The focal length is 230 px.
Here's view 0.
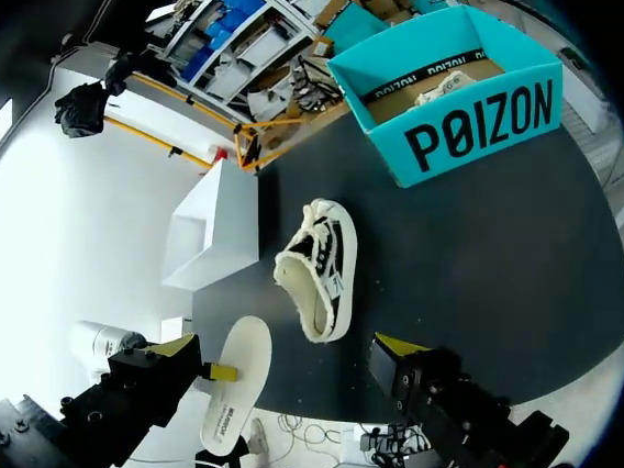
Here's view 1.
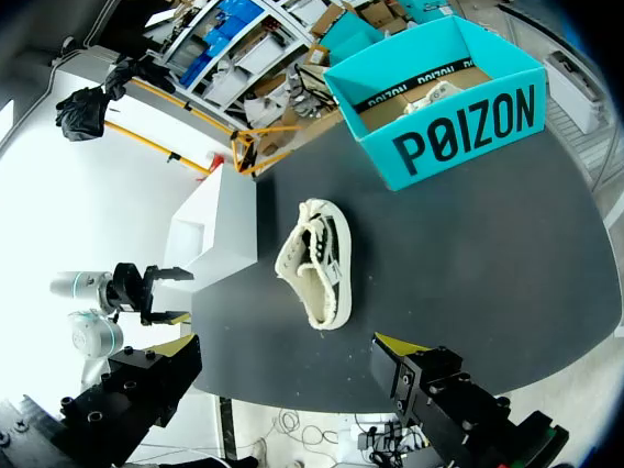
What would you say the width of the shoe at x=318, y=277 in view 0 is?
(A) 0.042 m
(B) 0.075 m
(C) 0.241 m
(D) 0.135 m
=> (D)
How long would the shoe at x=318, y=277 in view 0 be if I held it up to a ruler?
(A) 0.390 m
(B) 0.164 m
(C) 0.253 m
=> (C)
